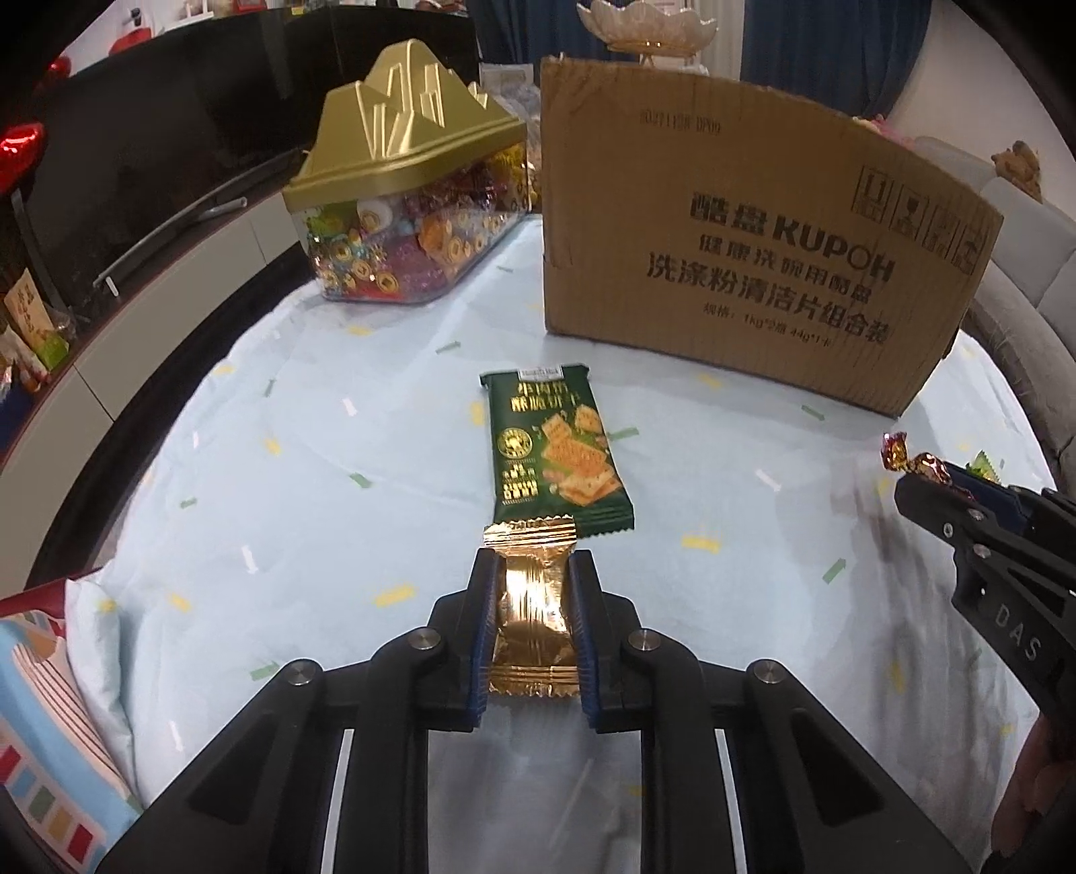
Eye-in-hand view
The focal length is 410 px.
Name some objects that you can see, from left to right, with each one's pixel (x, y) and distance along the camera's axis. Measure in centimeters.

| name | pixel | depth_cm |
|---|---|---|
| plastic candy container | [411, 174] | 18.6 |
| green cracker packet | [552, 457] | 16.2 |

